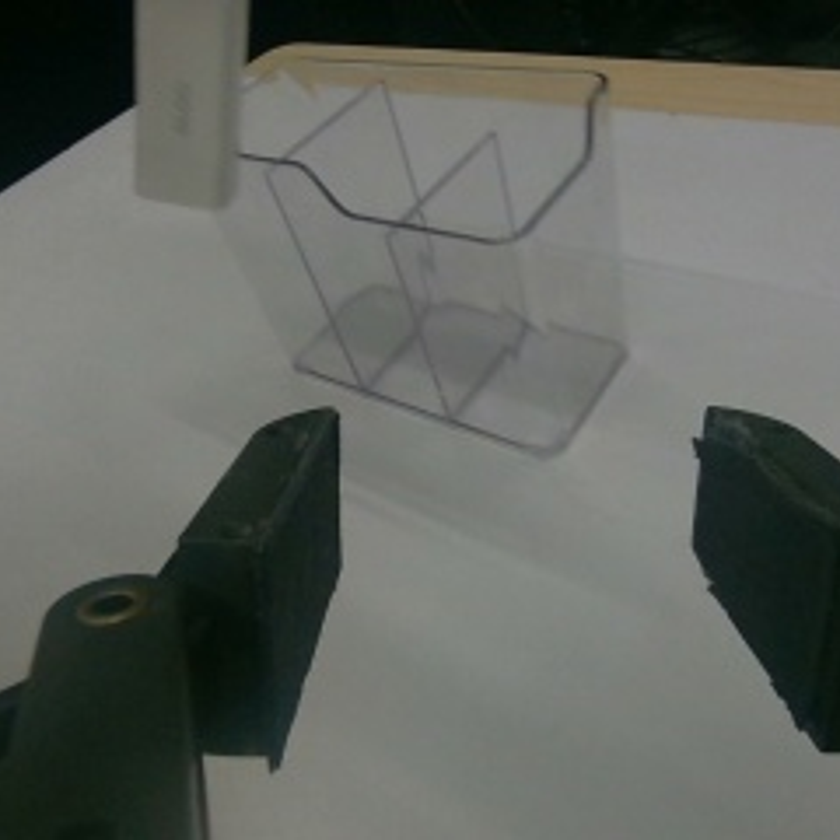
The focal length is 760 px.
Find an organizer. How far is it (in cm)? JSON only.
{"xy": [432, 330], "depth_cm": 23.3}
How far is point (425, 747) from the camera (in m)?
0.197
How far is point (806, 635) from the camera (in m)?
0.075
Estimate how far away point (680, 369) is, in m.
0.266
